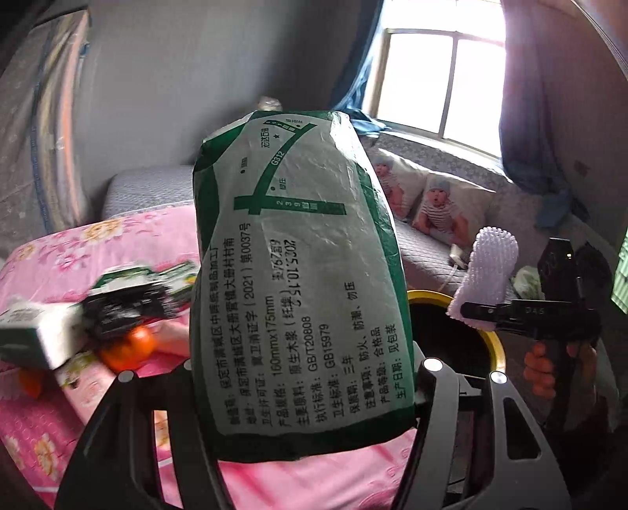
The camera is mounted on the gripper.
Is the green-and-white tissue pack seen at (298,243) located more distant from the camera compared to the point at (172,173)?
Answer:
no
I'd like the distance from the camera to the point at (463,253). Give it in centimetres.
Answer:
87.2 cm
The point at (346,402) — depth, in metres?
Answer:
0.062 m
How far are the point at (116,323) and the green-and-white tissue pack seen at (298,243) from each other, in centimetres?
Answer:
23.0 cm
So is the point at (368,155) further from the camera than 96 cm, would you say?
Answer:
yes
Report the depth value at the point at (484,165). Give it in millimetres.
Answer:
1131 mm
